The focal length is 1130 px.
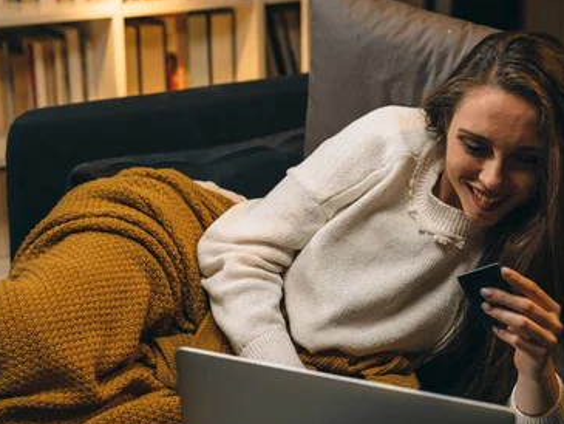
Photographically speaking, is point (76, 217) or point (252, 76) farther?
point (252, 76)

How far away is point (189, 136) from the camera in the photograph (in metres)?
2.16

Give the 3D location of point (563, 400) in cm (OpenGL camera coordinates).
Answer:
(38, -25, -149)

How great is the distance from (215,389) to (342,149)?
61cm

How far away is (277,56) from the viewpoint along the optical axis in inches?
130

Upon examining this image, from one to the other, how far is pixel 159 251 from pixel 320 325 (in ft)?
0.87

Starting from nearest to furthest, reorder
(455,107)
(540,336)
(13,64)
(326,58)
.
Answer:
(540,336), (455,107), (326,58), (13,64)

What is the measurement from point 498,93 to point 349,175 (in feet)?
0.90

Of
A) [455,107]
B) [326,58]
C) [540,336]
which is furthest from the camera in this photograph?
[326,58]

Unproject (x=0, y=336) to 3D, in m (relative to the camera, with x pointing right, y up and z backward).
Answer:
(-0.36, -0.16, -1.46)

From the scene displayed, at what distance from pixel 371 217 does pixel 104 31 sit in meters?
1.50

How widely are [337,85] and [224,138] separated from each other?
12.1 inches

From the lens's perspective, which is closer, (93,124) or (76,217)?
(76,217)

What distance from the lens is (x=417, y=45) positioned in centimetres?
190

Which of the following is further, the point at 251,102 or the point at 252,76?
the point at 252,76

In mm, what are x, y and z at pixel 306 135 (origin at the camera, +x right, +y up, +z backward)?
(45, 139, -2058)

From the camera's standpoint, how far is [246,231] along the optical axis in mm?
1707

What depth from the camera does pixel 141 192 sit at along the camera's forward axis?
1767mm

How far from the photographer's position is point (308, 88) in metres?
2.24

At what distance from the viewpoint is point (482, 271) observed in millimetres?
1308

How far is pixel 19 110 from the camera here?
297 centimetres

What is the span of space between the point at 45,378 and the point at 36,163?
0.68 meters

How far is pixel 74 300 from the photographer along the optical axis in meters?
1.54
